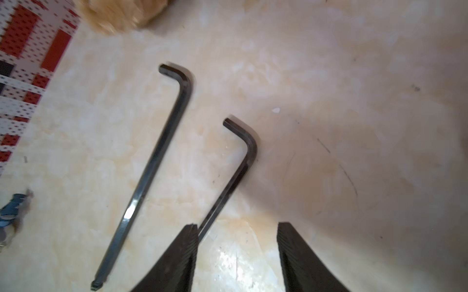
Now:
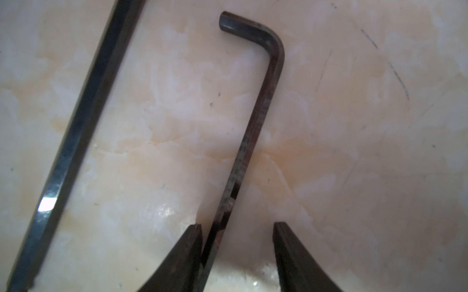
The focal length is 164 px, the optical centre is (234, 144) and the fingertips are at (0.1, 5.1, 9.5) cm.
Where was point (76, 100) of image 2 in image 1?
[142, 170]
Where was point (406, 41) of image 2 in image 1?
[354, 150]
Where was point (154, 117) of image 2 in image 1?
[180, 186]
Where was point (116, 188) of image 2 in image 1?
[155, 228]
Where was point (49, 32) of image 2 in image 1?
[134, 131]
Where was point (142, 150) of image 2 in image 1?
[172, 206]
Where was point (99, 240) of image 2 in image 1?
[142, 259]
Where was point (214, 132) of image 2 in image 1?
[213, 200]
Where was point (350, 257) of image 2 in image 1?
out of view
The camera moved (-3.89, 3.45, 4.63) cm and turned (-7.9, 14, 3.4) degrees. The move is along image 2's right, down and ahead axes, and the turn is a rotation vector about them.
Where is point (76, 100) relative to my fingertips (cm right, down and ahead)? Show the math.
Match in image 1: (142, 170)
Lens distortion: small, but non-square pixels can throw off triangulation
Depth by eye ≈ 9.6 cm
Right of the camera ≈ -9.3 cm
Down from the camera ≈ -2.4 cm
Offset = (right, down, depth) − fingertips = (-9.3, -2.4, 9.6) − (0.1, 5.1, 9.5) = (-9.4, -7.5, 0.1) cm
Would the fingertips close on that exact spot? no
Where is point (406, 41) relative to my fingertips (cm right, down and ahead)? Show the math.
Match in image 1: (354, 150)
Lens distortion: small
With the camera's turn undone = (354, 150) rotated by (7.9, -14, -3.4) degrees = (301, 123)
Parallax in x = 301 − 406 = -105 px
Pixels from centre = 301 − 234 = 67 px
Depth = (focal length × move right − pixels from centre × move ahead) ÷ parallax = (164 × (-3.89) − 67 × 4.63) ÷ (-105) = (-637.96 − 310.21) ÷ (-105) = -948.17 ÷ (-105) = 9.0 cm
Right of the camera ≈ 9.5 cm
Down from the camera ≈ -5.3 cm
Offset = (right, down, depth) − fingertips = (9.5, -5.3, 9.0) − (0.1, 5.1, 9.5) = (9.4, -10.4, -0.5) cm
Would the fingertips close on that exact spot? no
